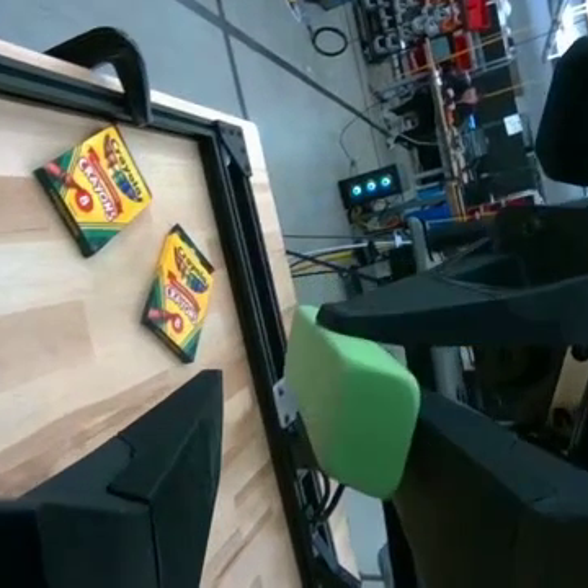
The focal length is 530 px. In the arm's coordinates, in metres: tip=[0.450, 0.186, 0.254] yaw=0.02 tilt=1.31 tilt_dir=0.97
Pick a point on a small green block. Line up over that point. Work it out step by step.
Small green block: pixel (353, 410)
Where the gripper would land: (300, 391)
Error right in the picture: about -0.018 m (as if seen from straight overhead; perspective puts the point's pixel right of the landing spot)
Error up in the picture: about -0.013 m
Picture right, in the arm's axes = (cos(yaw), sin(yaw)) = (cos(0.02), sin(0.02)) = (1.000, 0.020)
Picture up, in the arm's axes = (-sin(yaw), cos(yaw)) = (-0.020, 1.000)
Move = error right * picture right + error up * picture up = -0.018 * (1.000, 0.020) + (-0.013) * (-0.020, 1.000) = (-0.018, -0.013) m
Target = tip + move = (0.450, 0.186) + (-0.018, -0.013) = (0.432, 0.173) m
Distance to move = sqrt((-0.018)^2 + (-0.013)^2) = 0.022 m
Lined up before moving (within 0.02 m)? 0.022 >= 0.02, so no
